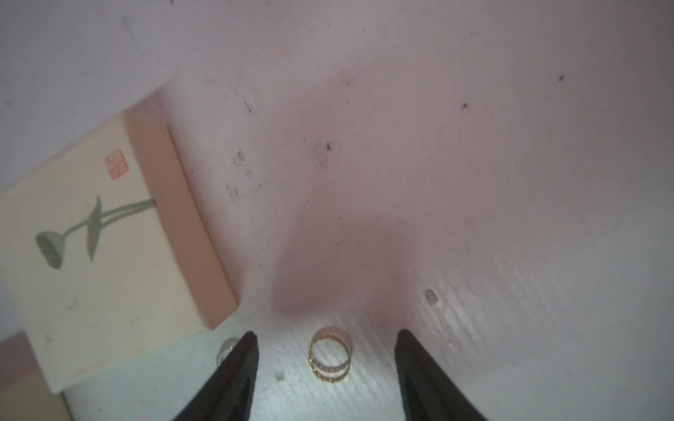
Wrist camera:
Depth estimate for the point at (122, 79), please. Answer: 12.1 centimetres
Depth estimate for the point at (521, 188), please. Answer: 9.8 centimetres
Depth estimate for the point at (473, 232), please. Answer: 10.2 centimetres
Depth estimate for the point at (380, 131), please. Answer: 10.5 centimetres
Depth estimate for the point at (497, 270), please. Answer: 10.1 centimetres
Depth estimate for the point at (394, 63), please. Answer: 10.2 centimetres
